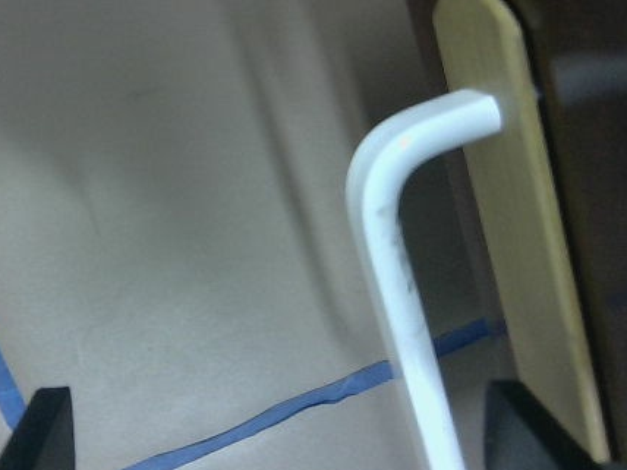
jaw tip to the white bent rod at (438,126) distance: 2.9 in
